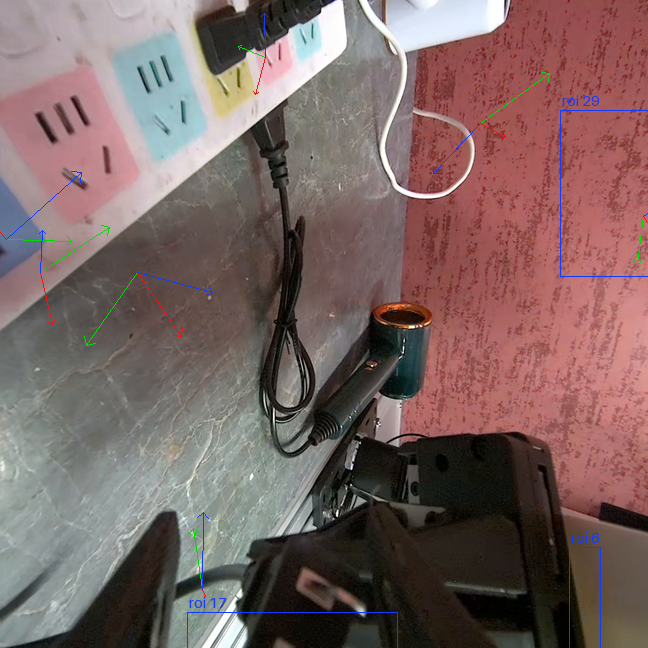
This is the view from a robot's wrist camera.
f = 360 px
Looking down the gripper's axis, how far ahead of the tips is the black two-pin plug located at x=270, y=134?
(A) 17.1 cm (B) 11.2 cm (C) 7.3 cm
A
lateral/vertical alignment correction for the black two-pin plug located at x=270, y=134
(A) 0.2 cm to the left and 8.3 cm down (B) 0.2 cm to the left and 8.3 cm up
B
